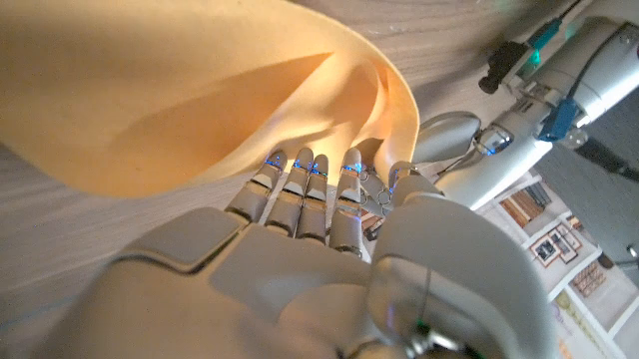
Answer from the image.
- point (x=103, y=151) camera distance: 4.8 inches
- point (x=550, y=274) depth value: 33.0 inches
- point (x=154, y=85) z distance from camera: 4.4 inches
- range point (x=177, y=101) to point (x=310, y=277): 4.6 inches
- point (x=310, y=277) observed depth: 2.4 inches
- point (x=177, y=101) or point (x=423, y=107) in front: Point (x=177, y=101)
